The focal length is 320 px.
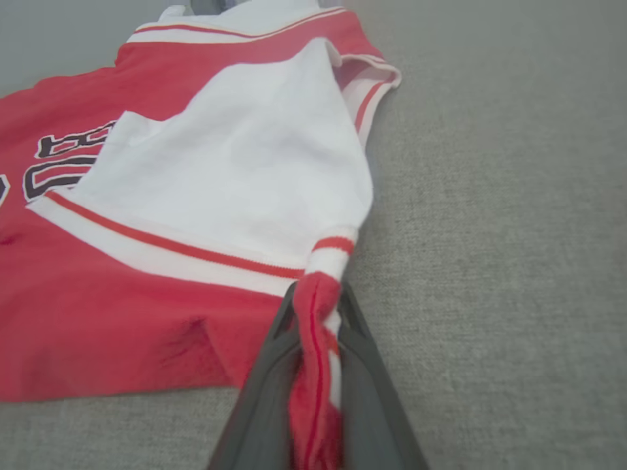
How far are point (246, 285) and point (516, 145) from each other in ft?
0.372

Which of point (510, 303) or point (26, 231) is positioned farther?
point (26, 231)

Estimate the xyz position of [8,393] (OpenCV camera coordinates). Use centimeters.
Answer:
(-10.7, 5.6, 10.5)

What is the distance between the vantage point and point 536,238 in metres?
0.102

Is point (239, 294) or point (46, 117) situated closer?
point (239, 294)

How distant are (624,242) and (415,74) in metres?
0.114

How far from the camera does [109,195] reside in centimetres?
13.7

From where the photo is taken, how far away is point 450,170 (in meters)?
0.123

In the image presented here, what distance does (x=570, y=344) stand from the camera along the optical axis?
8.3cm

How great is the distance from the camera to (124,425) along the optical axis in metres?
0.094

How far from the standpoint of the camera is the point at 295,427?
62 mm

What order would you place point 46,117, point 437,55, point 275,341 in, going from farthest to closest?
point 46,117
point 437,55
point 275,341

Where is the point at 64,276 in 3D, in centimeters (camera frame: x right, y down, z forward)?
(-9.1, 1.5, 11.5)

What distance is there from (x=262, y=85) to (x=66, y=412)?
5.61 inches

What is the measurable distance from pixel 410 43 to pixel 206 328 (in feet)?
0.590

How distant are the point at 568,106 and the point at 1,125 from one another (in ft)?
1.032

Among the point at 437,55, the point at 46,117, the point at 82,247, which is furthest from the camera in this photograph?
the point at 46,117

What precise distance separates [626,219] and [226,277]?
0.130 m

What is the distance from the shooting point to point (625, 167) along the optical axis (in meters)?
0.111

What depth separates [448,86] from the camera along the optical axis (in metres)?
0.153

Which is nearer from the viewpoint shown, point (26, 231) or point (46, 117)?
point (26, 231)

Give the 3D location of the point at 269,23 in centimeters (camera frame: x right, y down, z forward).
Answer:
(-2.8, -13.3, 21.2)

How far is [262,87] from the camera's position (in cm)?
14.2
